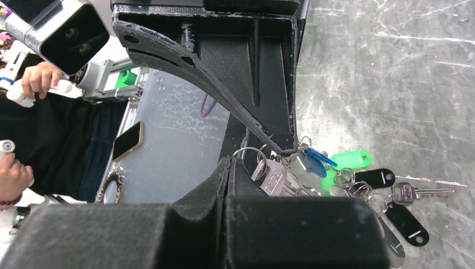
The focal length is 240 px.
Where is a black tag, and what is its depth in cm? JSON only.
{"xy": [408, 225], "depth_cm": 25.5}
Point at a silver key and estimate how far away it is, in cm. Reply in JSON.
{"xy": [408, 193], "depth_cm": 26.5}
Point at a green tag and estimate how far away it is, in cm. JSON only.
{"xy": [353, 159], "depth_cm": 30.4}
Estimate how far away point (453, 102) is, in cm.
26.5
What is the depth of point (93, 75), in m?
0.892
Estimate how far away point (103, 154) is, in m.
0.863
